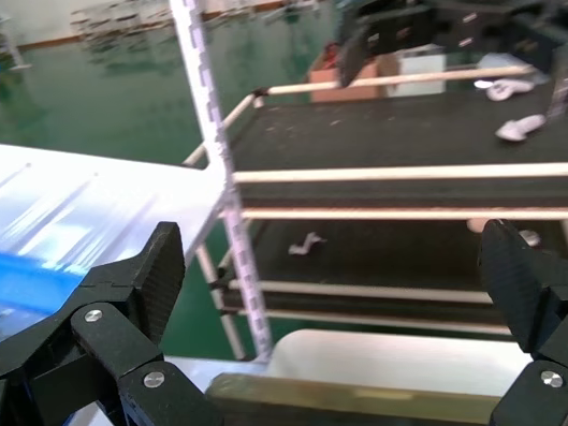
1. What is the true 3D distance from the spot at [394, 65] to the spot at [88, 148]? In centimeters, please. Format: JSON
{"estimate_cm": 314.1}
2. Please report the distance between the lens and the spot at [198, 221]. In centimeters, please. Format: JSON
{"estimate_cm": 60.2}
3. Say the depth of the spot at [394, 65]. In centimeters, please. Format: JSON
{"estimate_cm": 175.2}
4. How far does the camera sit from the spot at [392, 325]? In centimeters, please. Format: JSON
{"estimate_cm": 130.8}
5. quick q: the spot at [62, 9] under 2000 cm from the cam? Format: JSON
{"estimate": true}
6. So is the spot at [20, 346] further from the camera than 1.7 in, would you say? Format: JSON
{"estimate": true}
